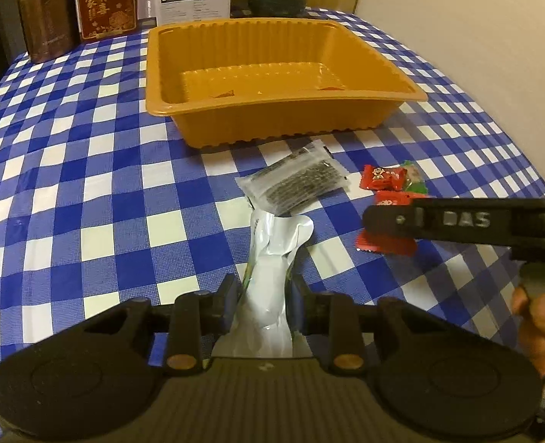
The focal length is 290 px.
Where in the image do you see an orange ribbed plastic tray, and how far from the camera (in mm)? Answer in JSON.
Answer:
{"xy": [273, 121], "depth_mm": 241}

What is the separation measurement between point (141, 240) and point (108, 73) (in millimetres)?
284

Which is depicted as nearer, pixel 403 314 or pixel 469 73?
pixel 403 314

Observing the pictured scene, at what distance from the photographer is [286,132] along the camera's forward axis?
0.27m

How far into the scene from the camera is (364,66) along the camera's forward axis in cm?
31.2

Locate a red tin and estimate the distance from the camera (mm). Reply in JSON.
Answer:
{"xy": [105, 3], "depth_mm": 316}

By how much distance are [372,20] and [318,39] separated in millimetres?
406

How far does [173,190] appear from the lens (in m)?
0.22

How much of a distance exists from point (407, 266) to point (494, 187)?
0.21 m

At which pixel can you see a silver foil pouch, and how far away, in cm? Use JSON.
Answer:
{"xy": [273, 274], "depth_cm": 15.7}

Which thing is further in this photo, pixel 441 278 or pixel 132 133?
pixel 132 133

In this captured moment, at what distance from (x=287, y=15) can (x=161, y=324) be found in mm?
594

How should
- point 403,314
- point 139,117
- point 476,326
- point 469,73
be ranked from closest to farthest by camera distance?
point 403,314 → point 476,326 → point 139,117 → point 469,73

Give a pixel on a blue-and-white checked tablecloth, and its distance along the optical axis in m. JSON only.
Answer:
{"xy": [62, 184], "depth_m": 0.203}

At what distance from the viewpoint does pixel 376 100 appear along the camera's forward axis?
248mm

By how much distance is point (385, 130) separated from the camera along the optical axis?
1.002 feet

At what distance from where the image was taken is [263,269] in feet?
0.52

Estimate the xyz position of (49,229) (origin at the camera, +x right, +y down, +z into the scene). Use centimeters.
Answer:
(-17.8, 0.9, 17.8)

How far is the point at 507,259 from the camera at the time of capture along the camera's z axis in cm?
22.5

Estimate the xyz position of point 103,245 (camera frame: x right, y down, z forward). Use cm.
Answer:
(-12.3, 1.9, 18.2)

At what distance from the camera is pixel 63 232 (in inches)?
7.07

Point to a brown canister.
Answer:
(46, 19)
